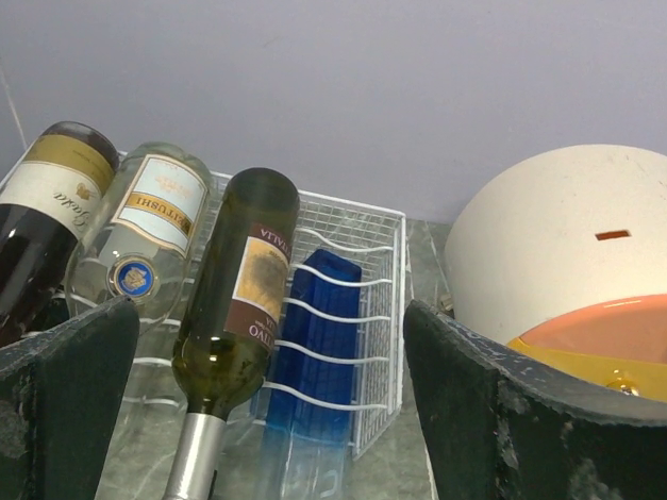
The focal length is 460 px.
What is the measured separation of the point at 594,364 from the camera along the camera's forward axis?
383 millimetres

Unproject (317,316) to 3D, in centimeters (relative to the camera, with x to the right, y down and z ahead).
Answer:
(-1.7, 6.5, 44.9)

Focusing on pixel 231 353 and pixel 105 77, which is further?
pixel 105 77

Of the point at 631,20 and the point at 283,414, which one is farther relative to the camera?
the point at 631,20

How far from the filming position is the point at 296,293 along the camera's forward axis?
0.470 m

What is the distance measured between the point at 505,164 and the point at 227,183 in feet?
1.205

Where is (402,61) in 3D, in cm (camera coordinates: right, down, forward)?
(7.4, -20.5, 50.9)

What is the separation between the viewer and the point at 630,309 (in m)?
0.329

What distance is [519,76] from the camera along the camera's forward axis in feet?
1.711

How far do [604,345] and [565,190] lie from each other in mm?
128

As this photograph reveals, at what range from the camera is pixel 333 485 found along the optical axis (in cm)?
43.2

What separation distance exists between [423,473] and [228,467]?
19.2 centimetres

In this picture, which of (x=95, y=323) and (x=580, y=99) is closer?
(x=95, y=323)

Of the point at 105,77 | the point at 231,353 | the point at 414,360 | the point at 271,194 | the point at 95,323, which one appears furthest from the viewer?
the point at 105,77

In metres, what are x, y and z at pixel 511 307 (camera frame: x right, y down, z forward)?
(0.141, 0.047, 0.383)

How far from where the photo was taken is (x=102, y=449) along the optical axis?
4.61 inches

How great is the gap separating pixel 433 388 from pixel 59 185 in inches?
14.09

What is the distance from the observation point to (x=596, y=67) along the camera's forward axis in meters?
0.516

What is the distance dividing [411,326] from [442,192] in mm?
529

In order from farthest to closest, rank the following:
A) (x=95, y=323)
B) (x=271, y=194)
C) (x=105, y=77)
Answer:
(x=105, y=77) → (x=271, y=194) → (x=95, y=323)

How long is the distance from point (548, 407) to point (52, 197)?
388 millimetres

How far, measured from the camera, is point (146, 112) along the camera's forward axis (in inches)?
21.77

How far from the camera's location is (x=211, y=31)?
0.481 m
